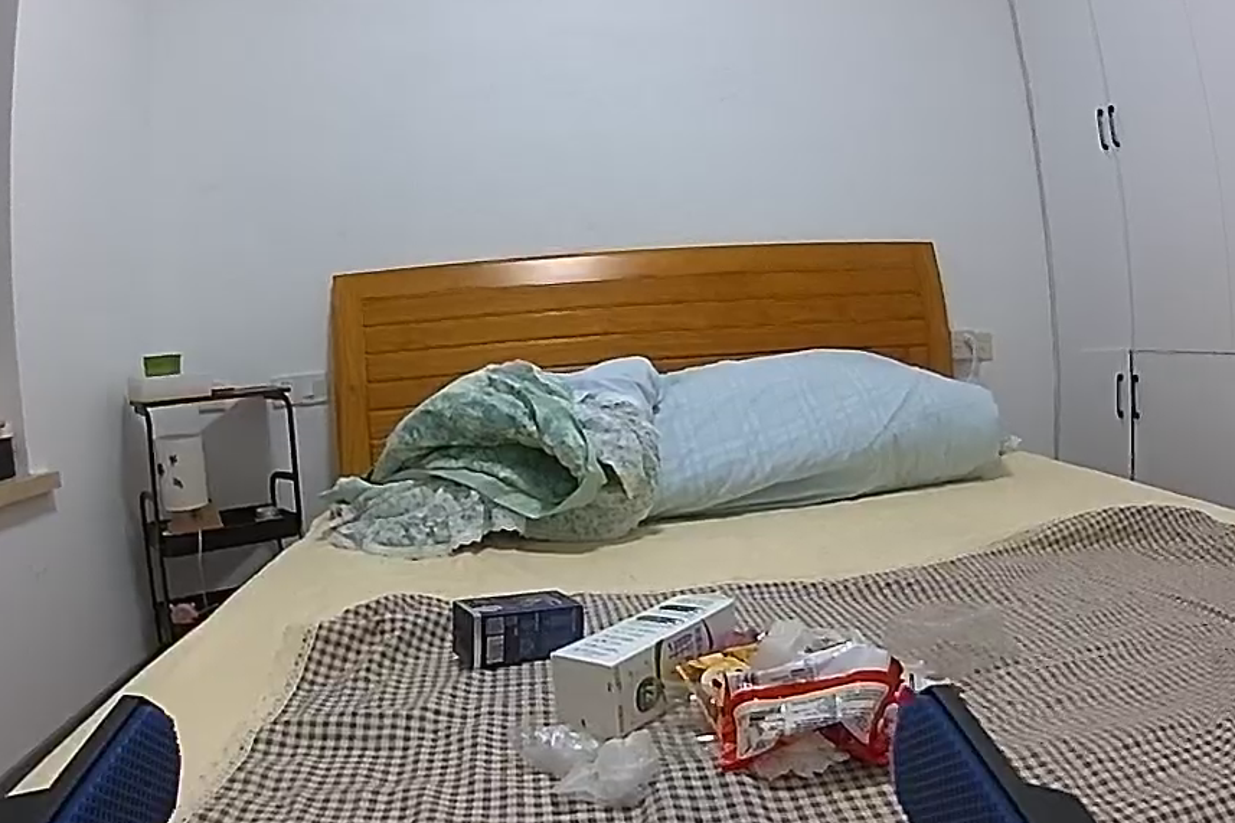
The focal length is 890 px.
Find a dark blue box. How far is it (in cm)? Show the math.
Location: (518, 626)
Opposite edges: (451, 637), (584, 624)
Apparent size = √((584 − 451)² + (637 − 624)²) = 134 px
Real size ≈ 14.4 cm
Depth = focal length × real size ÷ apparent size = 890 × 14.4 ÷ 134 = 95.6 cm
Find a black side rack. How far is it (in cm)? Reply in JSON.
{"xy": [221, 493], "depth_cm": 221.1}
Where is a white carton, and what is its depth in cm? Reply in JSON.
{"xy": [637, 660], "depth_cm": 73.9}
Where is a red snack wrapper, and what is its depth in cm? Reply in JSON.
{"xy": [813, 711], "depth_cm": 61.0}
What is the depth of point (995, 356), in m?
2.48
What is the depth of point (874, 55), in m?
2.40
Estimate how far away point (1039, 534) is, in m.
1.20
